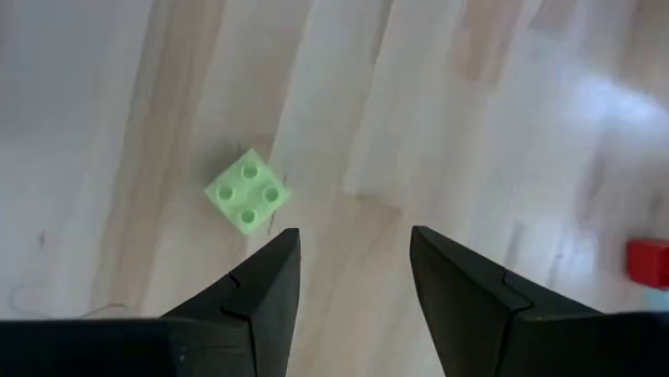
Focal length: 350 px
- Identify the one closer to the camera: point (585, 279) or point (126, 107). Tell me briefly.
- The closer one is point (126, 107).
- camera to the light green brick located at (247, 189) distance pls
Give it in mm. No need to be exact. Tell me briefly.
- Around 178 mm.
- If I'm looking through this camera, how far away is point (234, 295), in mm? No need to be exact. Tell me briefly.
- About 65 mm.
